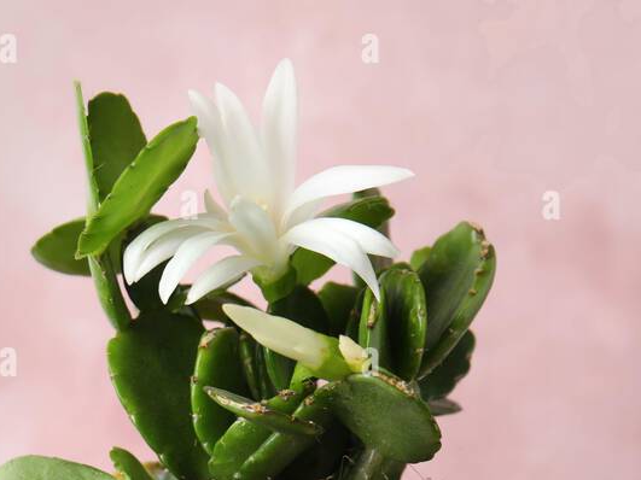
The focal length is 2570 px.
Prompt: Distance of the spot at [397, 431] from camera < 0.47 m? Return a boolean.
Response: false

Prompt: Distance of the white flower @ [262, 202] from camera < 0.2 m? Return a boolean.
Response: false

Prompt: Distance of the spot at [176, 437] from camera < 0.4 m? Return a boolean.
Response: false

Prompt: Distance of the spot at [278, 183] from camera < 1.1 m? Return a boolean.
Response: true

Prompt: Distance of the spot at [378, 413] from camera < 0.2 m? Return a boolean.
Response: false

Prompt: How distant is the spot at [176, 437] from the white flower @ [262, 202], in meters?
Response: 0.064

